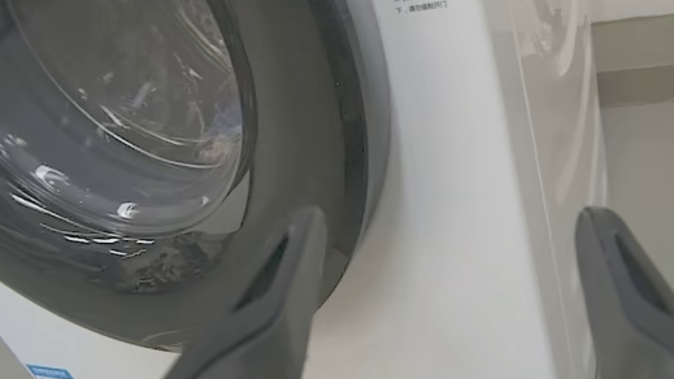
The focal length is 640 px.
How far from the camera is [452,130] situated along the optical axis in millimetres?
347

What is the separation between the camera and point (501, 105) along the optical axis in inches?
12.97

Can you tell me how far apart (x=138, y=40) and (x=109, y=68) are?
0.153 ft

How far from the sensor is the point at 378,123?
34.1 centimetres

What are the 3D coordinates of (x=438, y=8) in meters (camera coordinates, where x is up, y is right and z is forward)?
(0.090, 0.050, 0.309)

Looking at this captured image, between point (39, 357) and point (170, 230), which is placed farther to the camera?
point (39, 357)

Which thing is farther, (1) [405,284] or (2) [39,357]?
(2) [39,357]

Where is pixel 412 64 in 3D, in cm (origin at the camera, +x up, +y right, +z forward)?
(6.6, 4.0, 33.3)

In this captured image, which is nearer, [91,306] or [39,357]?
[91,306]

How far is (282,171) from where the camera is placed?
1.226 ft

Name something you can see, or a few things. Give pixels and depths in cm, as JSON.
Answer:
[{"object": "white front-loading washing machine", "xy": [483, 47], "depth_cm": 31.2}]

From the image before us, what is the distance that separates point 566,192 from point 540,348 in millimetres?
118

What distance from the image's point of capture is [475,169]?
356 millimetres

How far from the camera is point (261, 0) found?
30.8cm

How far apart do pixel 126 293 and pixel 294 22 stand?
11.44 inches

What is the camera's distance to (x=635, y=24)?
41.64 inches

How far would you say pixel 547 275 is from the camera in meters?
0.401

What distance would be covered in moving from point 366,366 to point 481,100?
0.837 ft
